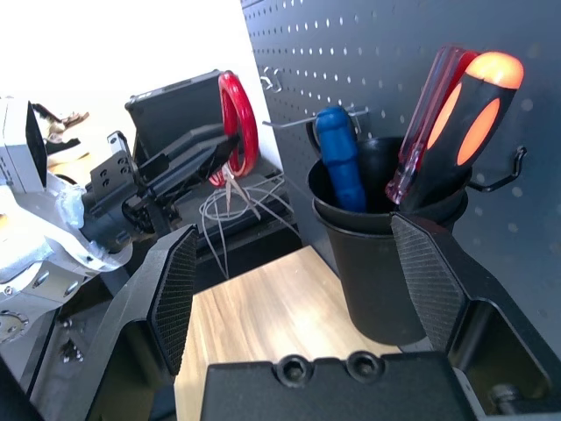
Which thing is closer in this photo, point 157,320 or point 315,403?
point 315,403

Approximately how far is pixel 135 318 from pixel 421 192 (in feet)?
0.496

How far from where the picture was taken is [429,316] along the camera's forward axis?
10.2 cm

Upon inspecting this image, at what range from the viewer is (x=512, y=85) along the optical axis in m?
0.130

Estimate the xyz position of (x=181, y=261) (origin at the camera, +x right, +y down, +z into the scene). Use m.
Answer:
(-0.029, 0.016, 0.105)

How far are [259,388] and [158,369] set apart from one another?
0.038 meters

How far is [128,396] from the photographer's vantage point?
7.6 cm

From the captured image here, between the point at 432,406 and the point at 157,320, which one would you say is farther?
the point at 157,320

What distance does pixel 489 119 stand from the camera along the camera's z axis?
14.0 cm

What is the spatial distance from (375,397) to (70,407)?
0.055m

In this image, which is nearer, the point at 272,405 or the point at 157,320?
the point at 272,405

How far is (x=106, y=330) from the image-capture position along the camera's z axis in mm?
76

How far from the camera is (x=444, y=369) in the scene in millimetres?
64

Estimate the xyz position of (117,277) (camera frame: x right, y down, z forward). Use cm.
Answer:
(-27.2, 11.5, 58.7)

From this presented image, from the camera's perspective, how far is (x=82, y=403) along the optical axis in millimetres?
62

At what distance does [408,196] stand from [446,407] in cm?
14.2

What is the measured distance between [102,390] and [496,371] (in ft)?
0.277

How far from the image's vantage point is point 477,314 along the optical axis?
0.267 feet

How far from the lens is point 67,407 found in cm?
6.2

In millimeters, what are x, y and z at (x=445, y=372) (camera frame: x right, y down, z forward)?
(31, 30, 63)
